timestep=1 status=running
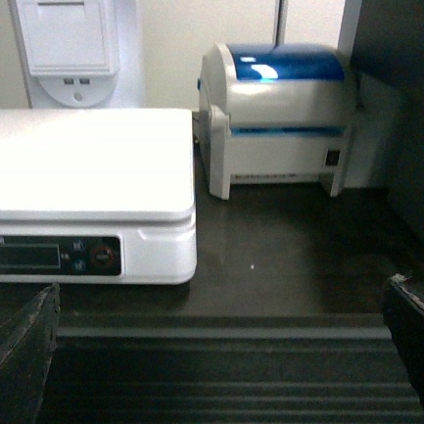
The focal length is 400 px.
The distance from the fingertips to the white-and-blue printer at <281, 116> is 39 cm.
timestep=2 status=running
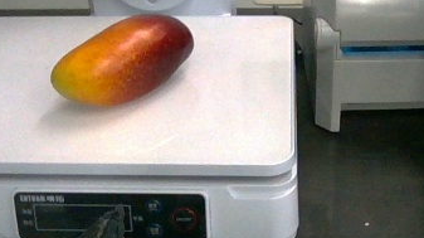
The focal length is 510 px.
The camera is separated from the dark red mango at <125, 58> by 38 cm.
